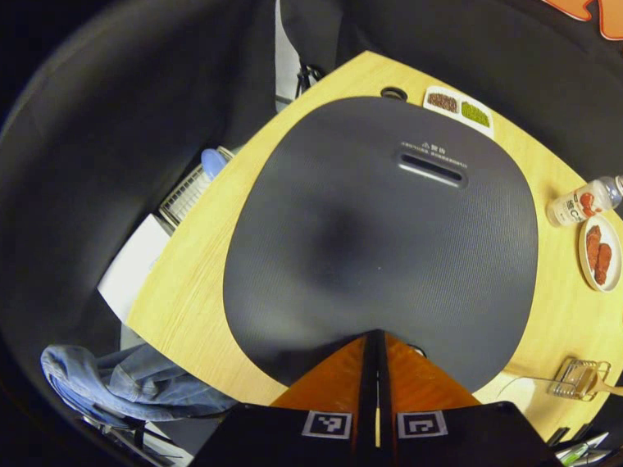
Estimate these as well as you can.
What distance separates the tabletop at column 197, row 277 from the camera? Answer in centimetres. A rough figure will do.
32 centimetres
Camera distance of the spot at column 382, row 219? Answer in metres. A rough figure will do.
0.18 metres
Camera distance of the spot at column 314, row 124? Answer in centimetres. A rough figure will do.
21 centimetres
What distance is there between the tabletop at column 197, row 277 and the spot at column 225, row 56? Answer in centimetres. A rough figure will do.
80 centimetres
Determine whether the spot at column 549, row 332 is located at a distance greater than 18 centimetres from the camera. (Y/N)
Y
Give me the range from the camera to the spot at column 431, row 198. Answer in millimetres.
187 millimetres
